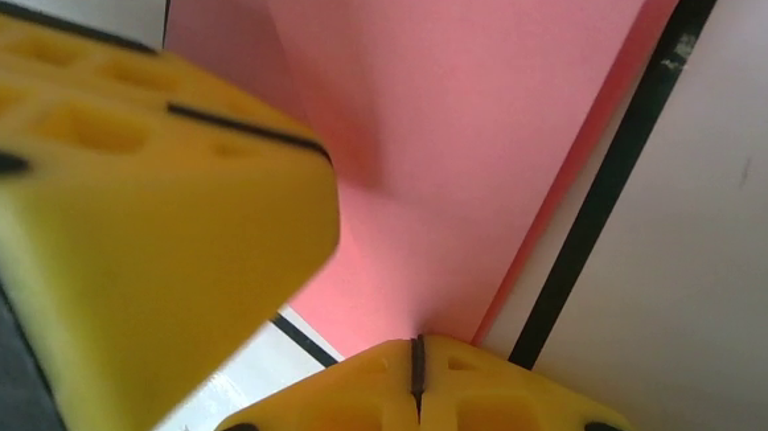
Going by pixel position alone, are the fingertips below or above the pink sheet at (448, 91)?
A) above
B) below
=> B
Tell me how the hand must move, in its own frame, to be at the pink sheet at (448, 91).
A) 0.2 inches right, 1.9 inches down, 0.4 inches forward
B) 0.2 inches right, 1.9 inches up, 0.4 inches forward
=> B
